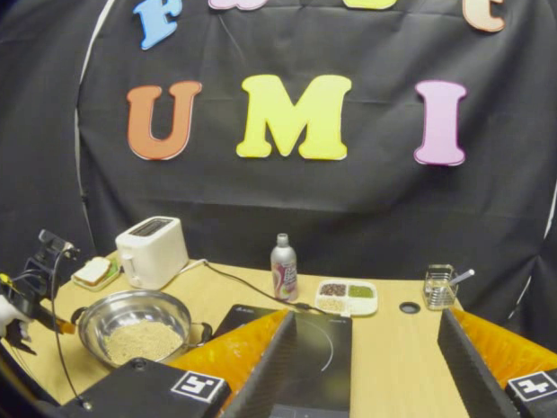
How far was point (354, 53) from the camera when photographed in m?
0.704

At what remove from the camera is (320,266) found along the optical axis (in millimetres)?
867

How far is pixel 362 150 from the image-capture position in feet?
2.471

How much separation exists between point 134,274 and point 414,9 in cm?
115.4

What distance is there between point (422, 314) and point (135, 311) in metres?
0.638

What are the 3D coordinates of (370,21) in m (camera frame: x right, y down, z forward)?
(0.223, -0.636, 0.659)

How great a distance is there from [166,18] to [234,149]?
681 mm

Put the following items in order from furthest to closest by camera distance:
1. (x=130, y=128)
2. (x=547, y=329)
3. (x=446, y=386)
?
(x=130, y=128) → (x=547, y=329) → (x=446, y=386)

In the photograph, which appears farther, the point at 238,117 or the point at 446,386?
the point at 238,117

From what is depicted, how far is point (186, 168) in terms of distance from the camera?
881 millimetres

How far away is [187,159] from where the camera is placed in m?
0.874

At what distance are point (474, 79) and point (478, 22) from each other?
0.254 m

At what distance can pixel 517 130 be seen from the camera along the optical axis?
0.584 meters

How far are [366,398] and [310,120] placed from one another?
0.756m

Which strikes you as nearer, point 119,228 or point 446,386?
point 446,386

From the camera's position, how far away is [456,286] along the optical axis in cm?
52.3

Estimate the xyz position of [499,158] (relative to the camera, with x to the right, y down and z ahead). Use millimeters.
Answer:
(604, -164, 626)

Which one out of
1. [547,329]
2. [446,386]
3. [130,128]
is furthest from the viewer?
[130,128]

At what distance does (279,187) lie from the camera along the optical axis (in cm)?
83.8

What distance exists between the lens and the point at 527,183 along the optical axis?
601 millimetres

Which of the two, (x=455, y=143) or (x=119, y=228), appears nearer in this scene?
(x=455, y=143)

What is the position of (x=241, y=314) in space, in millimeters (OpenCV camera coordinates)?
(-91, 249, 580)

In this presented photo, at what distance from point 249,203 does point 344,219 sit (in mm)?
286
